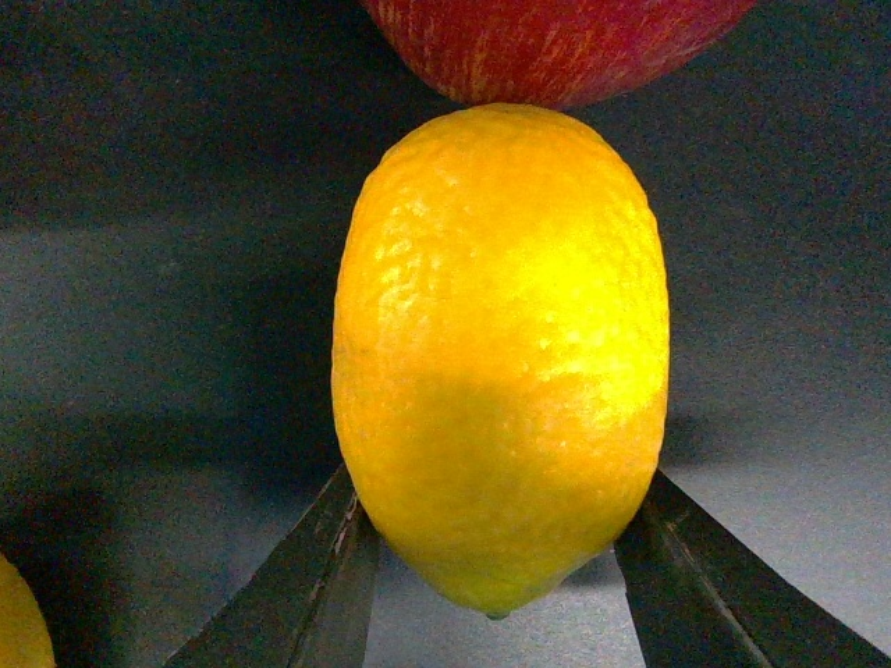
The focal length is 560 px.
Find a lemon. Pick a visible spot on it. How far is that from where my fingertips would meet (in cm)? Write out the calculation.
Where the fingertips would meet: pixel (489, 465), depth ≈ 10.0 cm
Lemon: pixel (501, 362), depth ≈ 6.5 cm
Ahead = object depth − fingertip depth = 6.5 − 10.0 = -3.5 cm
Right of the fingertips ≈ -0.1 cm
Down from the fingertips ≈ -2.0 cm
Total distance = √(ahead² + right² + down²) = √((-3.5)² + (-0.1)² + (-2.0)²) = 4.0 cm
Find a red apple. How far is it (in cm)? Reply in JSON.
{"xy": [557, 48], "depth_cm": 6.7}
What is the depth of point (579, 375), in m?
0.07
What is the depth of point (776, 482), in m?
0.11
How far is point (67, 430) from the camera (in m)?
0.11
